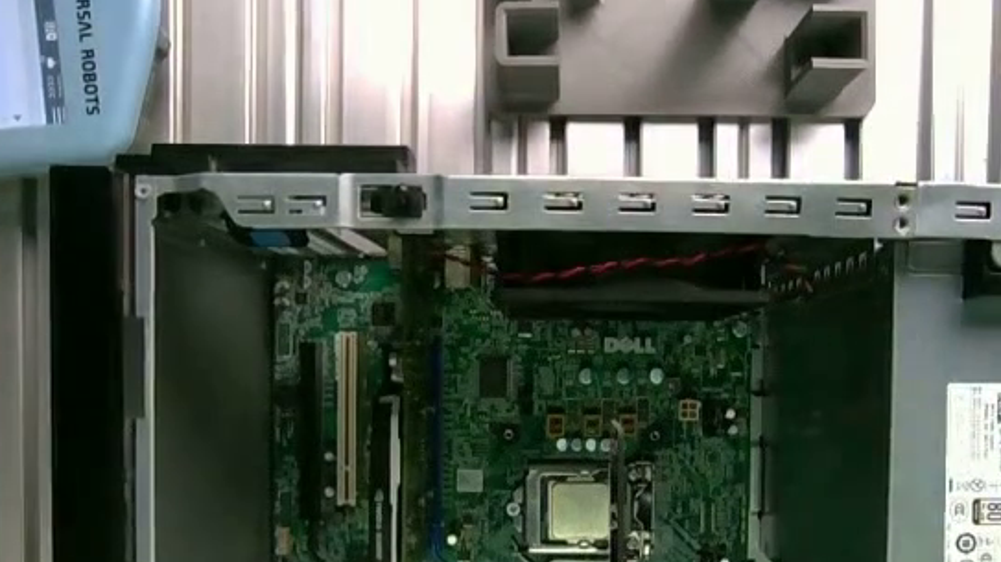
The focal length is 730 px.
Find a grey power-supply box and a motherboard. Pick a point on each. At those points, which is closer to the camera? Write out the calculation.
Grey power-supply box: pixel (948, 476), depth ≈ 23.7 cm
Motherboard: pixel (448, 430), depth ≈ 37.4 cm
Comparison: 23.7 < 37.4
Answer: grey power-supply box
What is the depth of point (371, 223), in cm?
21.6
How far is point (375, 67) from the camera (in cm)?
38.4
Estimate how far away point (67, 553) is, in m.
0.215
